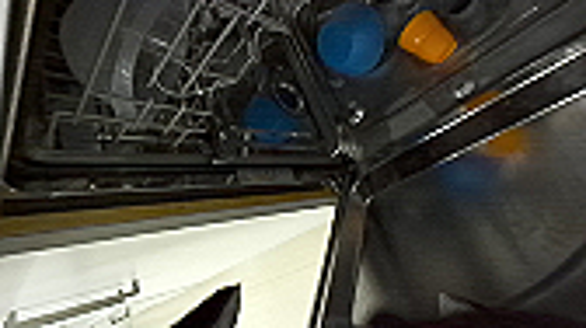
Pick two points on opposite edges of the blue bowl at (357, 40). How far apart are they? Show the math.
True span ≈ 12.8 cm
Endpoints: (319, 40), (381, 40)
Span in the image = 381 − 319 = 62 px
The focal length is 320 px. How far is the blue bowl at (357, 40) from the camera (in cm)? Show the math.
Distance from the camera = focal length × true span / span in the image = 320 × 12.8 / 62 = 66.1 cm
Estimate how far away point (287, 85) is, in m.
0.696
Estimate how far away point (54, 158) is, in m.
0.323
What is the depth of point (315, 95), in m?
0.712
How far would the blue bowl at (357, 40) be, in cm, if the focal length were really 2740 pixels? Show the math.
Distance from the camera = focal length × true span / span in the image = 2740 × 12.8 / 62 = 565.7 cm
